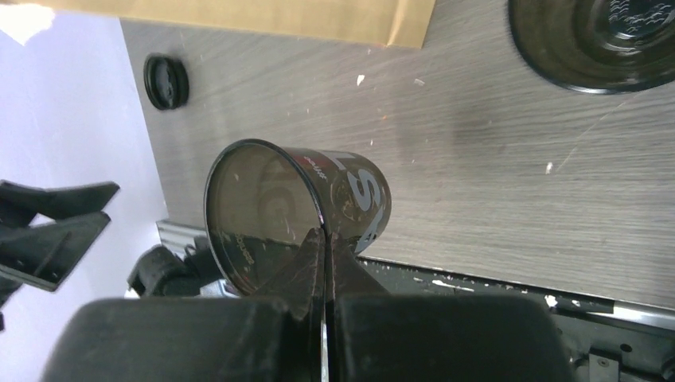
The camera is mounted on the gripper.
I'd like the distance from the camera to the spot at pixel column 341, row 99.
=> 36.0 centimeters
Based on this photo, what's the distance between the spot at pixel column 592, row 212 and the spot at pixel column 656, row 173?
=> 4.2 centimeters
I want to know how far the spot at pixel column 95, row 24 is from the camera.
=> 72.3 centimeters
